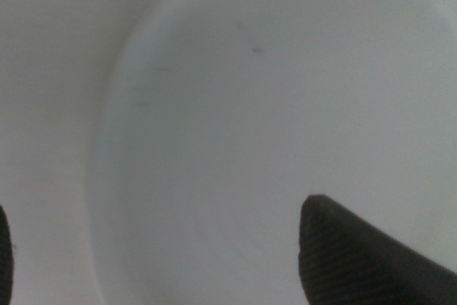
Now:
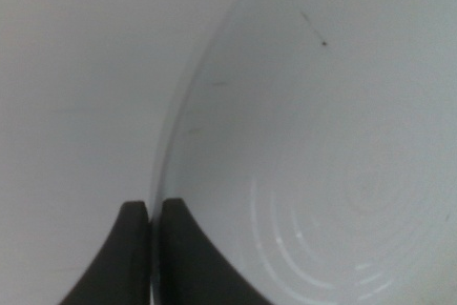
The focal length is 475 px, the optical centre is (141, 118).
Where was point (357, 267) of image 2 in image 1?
out of view
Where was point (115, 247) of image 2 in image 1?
on the gripper
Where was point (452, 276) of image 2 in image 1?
out of view
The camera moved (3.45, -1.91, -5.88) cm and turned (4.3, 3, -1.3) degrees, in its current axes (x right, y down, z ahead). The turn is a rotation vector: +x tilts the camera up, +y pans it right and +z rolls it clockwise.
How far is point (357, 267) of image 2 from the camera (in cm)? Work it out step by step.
Match in image 1: out of view, so can't triangulate
Estimated depth ~ 16.6 cm
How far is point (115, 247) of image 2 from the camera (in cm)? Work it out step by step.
Match in image 1: it moves with the camera, so can't triangulate
Estimated depth ~ 9.3 cm
